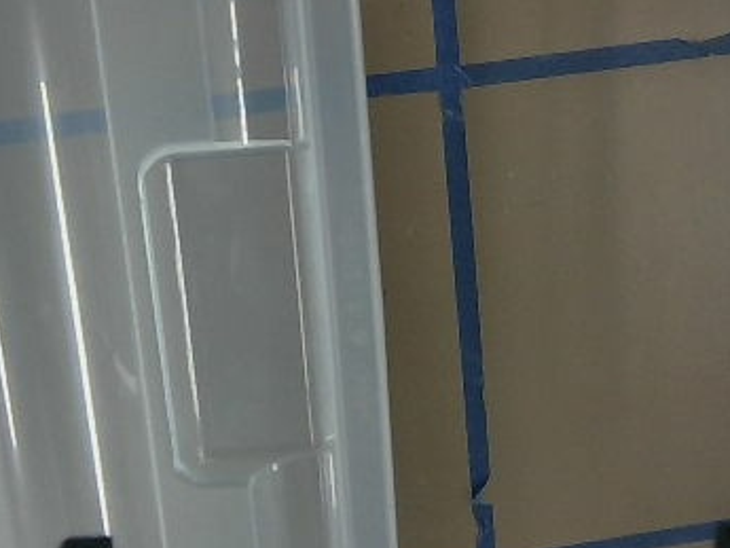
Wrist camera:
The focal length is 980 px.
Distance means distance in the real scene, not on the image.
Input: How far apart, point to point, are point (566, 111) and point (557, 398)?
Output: 137 mm
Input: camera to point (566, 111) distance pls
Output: 430 mm
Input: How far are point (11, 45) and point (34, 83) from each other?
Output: 18 mm
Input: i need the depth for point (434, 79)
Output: 418 mm
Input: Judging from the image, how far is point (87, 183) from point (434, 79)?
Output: 154 mm
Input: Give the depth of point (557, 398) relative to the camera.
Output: 473 mm
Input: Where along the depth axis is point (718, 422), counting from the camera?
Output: 488 mm
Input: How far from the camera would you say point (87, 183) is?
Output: 412 mm
